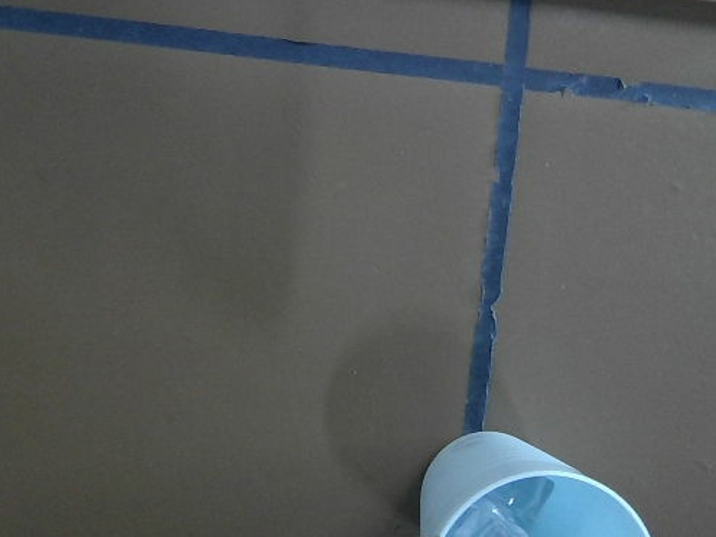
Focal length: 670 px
In three-dimensional space, how far apart are the spot at pixel (505,491) and the spot at pixel (513,410)?
(a) 0.7 in
(b) 1.3 in
Answer:
b
The spot at pixel (208,176) is how far from the camera?
(a) 41.1 in
(b) 11.4 in
(c) 6.0 in
(d) 21.6 in
Answer:
b
please estimate depth for the spot at pixel (513,410)
(a) 1.8 in
(b) 6.3 in
(c) 11.7 in
(d) 3.3 in
Answer:
c
How far off is the spot at pixel (594,195) from whoever took this picture?
(a) 5.9 in
(b) 3.0 in
(c) 11.6 in
Answer:
c
Let me check the distance from the spot at pixel (453,85) to the spot at pixel (18,380).
(a) 14.2 in
(b) 8.9 in
Answer:
b
